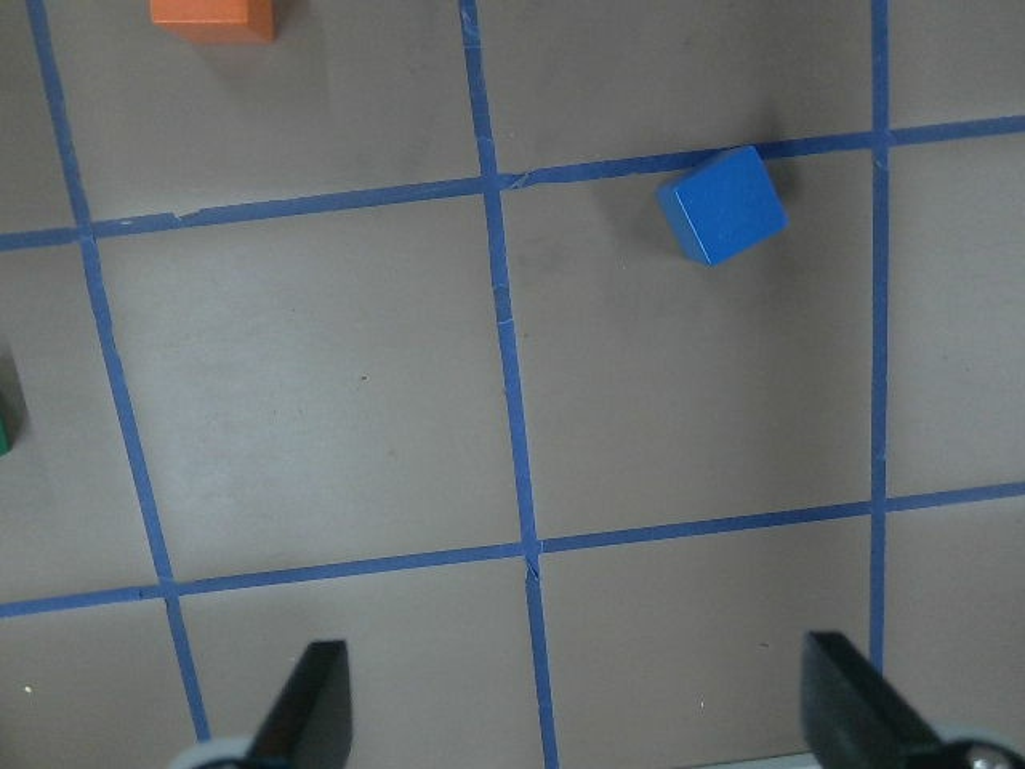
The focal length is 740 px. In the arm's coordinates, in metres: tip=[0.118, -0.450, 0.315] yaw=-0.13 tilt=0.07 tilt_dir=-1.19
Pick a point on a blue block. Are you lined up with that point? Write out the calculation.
Blue block: at (724, 207)
Going straight down, the gripper lands at: (520, 394)
Error right in the image: about 0.112 m
Error up in the image: about 0.110 m
Image right, in the arm's axes = (cos(yaw), sin(yaw)) = (cos(-0.13), sin(-0.13)) = (0.992, -0.130)
Image up, in the arm's axes = (-sin(yaw), cos(yaw)) = (0.130, 0.992)
Move = error right * image right + error up * image up = 0.112 * (0.992, -0.130) + 0.110 * (0.130, 0.992) = (0.125, 0.095) m
Target = tip + move = (0.118, -0.450) + (0.125, 0.095) = (0.243, -0.355) m
Distance to move = sqrt(0.125^2 + 0.095^2) = 0.157 m
Lined up (within 0.02 m)? 0.157 >= 0.02, so no
